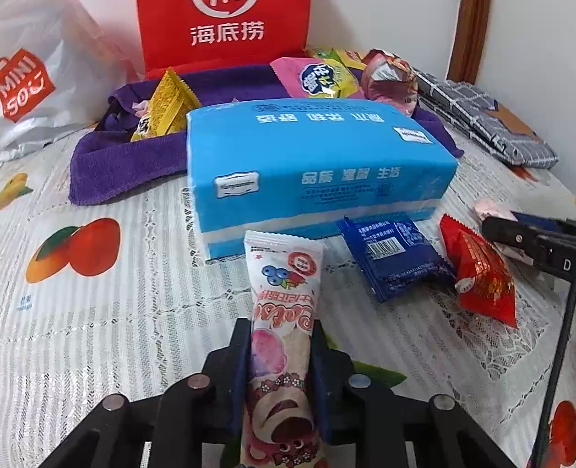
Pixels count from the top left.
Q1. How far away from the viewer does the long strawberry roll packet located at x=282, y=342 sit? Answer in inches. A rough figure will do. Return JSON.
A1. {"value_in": 4}

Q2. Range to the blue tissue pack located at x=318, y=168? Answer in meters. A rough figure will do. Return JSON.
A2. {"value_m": 0.13}

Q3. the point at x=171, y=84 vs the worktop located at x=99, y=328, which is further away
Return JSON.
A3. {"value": "point at x=171, y=84"}

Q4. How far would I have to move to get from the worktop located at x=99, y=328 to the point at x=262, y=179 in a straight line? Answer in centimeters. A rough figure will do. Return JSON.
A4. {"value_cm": 11}

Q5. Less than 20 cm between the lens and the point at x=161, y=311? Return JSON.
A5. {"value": true}

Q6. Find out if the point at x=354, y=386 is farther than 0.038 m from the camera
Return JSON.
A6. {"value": true}

